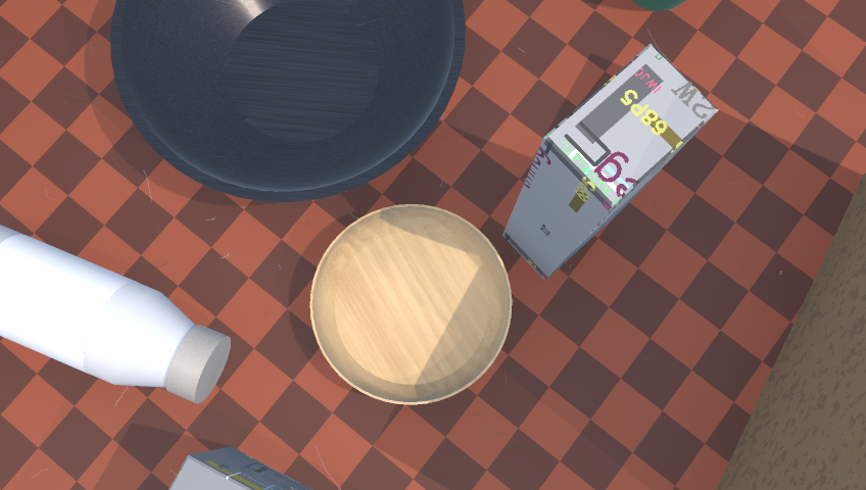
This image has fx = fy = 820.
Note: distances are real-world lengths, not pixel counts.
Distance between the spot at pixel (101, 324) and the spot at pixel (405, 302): 125 mm
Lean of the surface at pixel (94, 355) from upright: 55 degrees
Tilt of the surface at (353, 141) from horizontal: 41 degrees
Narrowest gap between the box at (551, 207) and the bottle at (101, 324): 127 mm
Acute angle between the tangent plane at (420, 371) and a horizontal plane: 0 degrees
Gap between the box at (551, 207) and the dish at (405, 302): 10 mm
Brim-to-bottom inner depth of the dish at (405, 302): 15 mm
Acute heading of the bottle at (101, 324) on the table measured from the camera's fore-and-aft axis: 69 degrees
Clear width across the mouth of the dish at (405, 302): 84 mm
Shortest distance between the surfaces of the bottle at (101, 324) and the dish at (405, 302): 35 mm
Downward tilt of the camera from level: 79 degrees
